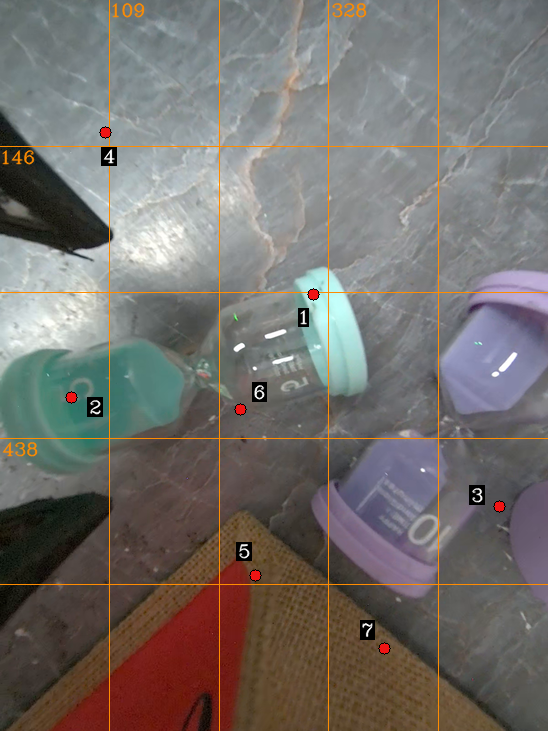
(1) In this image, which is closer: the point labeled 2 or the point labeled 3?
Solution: The point labeled 2
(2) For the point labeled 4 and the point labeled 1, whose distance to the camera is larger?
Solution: The point labeled 4
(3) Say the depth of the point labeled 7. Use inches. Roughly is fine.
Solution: Approx. 5 in
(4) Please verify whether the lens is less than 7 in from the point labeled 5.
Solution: Yes
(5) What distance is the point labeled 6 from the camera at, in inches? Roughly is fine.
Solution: Approx. 5 in
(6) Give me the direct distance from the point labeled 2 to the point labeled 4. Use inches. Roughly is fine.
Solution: Approx. 4 in
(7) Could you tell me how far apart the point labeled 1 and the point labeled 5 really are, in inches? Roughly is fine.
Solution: Approx. 4 in
